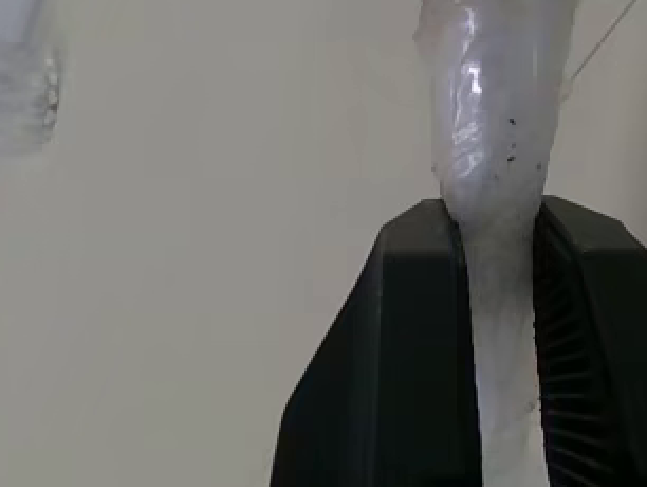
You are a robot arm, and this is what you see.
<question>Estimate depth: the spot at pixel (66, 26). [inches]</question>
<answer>19.0 in</answer>
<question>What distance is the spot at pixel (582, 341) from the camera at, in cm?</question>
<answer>7.4 cm</answer>
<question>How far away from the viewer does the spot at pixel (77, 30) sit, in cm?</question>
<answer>46.4 cm</answer>
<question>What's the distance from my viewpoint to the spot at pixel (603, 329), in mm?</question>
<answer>70 mm</answer>
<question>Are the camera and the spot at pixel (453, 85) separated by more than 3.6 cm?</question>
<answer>yes</answer>
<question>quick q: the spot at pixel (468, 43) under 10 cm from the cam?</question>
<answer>yes</answer>
